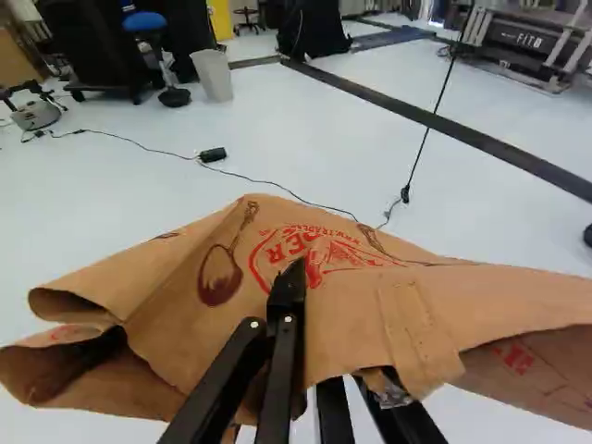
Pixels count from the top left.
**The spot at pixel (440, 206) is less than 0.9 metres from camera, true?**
Nope

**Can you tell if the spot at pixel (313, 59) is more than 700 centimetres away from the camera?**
Nope

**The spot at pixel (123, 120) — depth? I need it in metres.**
Roughly 2.173 metres from the viewpoint.

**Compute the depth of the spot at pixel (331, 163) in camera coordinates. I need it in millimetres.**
Looks like 1688 millimetres.

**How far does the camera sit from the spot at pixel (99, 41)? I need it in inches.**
81.2 inches, roughly.

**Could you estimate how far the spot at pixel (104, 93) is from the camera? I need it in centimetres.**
Somewhere near 265.3 centimetres.

